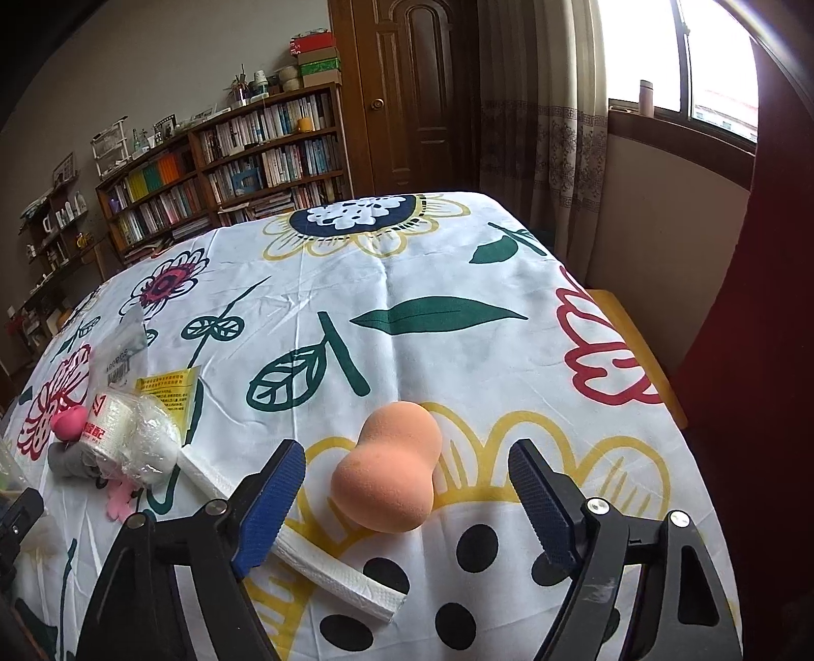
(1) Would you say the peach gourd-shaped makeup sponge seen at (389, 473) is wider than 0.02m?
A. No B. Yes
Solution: B.
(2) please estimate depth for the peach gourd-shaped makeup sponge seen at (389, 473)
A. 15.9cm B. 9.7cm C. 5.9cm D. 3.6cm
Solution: B.
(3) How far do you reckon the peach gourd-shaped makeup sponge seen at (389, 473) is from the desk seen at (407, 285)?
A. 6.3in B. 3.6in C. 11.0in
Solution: A.
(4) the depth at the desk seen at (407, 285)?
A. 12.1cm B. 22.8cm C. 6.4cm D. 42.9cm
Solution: B.
